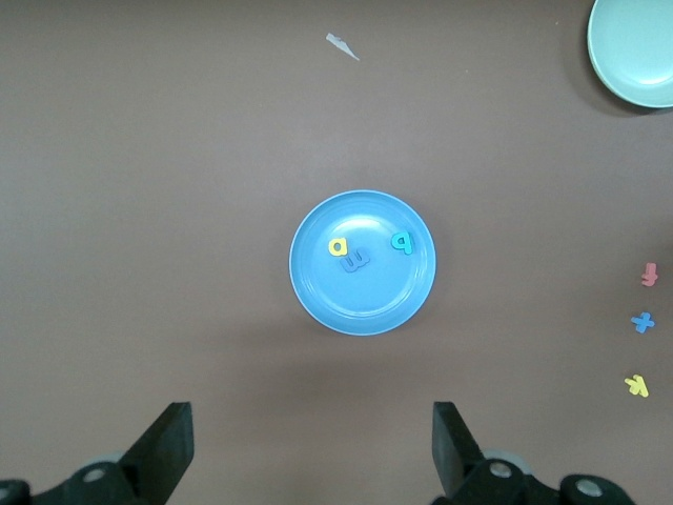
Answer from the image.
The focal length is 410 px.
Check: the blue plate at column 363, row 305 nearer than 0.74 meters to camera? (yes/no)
Yes.
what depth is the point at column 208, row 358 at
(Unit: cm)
58.3 centimeters.
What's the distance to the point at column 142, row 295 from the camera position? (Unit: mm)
575 millimeters.
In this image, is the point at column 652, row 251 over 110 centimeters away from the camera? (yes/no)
No.
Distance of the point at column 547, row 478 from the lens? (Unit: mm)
602 millimeters.
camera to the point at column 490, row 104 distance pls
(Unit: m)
0.561 meters.
